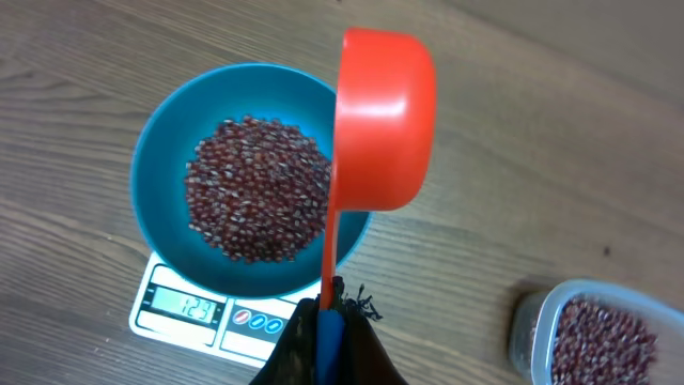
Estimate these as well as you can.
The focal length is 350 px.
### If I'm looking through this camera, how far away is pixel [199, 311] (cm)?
30 cm

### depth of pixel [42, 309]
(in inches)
12 in

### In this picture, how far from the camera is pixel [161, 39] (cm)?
35 cm

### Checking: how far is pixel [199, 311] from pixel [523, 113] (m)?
0.40 m

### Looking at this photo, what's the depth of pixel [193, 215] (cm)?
28 cm

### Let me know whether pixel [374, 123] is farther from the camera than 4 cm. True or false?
true

